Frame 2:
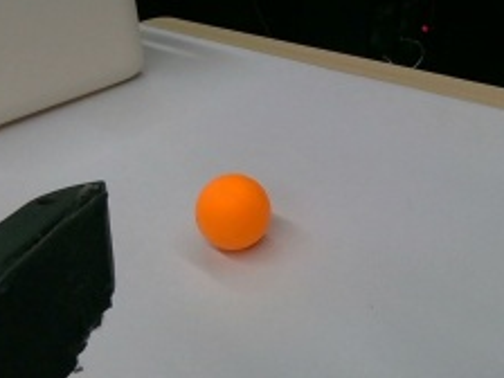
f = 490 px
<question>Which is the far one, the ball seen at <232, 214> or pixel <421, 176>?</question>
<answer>pixel <421, 176></answer>
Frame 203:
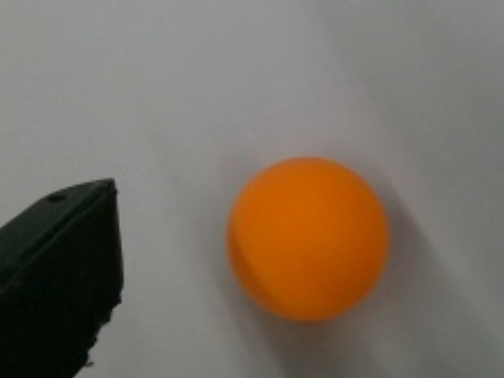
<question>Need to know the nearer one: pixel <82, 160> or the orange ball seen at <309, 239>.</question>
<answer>orange ball seen at <309, 239></answer>
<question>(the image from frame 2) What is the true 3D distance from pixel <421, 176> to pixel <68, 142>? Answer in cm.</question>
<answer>26.4</answer>
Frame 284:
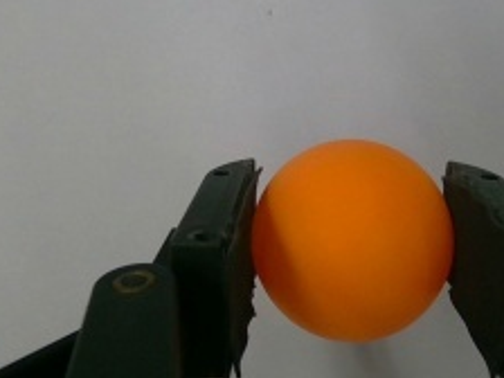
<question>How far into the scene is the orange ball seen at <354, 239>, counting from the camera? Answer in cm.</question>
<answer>7.7</answer>
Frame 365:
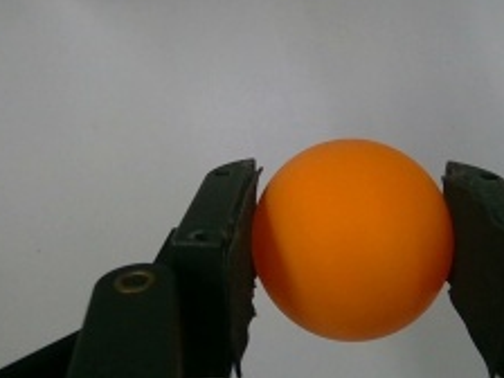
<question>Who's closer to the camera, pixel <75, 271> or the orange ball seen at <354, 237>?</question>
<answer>orange ball seen at <354, 237></answer>
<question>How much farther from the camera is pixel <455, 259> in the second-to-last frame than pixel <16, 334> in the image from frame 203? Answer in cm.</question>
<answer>2.2</answer>
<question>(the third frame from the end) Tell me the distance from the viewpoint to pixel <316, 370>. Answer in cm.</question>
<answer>13.2</answer>
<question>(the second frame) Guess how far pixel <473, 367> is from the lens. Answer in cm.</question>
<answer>12.7</answer>
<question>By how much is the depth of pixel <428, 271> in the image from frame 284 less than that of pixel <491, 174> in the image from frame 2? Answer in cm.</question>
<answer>21.3</answer>
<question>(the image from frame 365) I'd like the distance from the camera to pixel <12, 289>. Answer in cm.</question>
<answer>26.5</answer>
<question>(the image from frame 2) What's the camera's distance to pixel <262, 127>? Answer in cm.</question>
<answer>38.2</answer>
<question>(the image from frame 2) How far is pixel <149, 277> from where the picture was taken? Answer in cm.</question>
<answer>25.6</answer>
